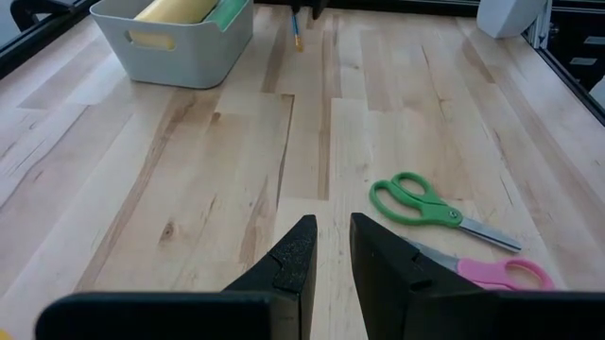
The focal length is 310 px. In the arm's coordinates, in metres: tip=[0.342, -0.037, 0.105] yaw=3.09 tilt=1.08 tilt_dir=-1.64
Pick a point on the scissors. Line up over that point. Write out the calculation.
Scissors: at (440, 213)
Where the gripper would land: (313, 326)
Offset right in the image ≈ 0.108 m
Offset up in the image ≈ 0.087 m
Image right, in the arm's axes = (cos(yaw), sin(yaw)) = (cos(3.09), sin(3.09)) = (-0.999, 0.052)
Image up, in the arm's axes = (-sin(yaw), cos(yaw)) = (-0.052, -0.999)
Move = offset right × image right + offset up × image up = 0.108 × (-0.999, 0.052) + 0.087 × (-0.052, -0.999) = (-0.112, -0.081) m
New position = tip + move = (0.342, -0.037) + (-0.112, -0.081) = (0.230, -0.118) m
Distance to move = √((-0.112)² + (-0.081)²) = 0.138 m
Lined up to begin with (within 0.02 m)? 0.138 ≥ 0.02, so no
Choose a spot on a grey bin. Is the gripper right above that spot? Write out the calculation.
Grey bin: at (194, 66)
Where the gripper would land: (313, 326)
Offset right in the image ≈ -0.133 m
Offset up in the image ≈ 0.260 m
Image right, in the arm's axes = (cos(yaw), sin(yaw)) = (cos(3.09), sin(3.09)) = (-0.999, 0.052)
Image up, in the arm's axes = (-sin(yaw), cos(yaw)) = (-0.052, -0.999)
Move = offset right × image right + offset up × image up = -0.133 × (-0.999, 0.052) + 0.260 × (-0.052, -0.999) = (0.119, -0.267) m
New position = tip + move = (0.342, -0.037) + (0.119, -0.267) = (0.461, -0.304) m
Distance to move = √(0.119² + (-0.267)²) = 0.292 m
Lined up (within 0.02 m)? 0.292 ≥ 0.02, so no
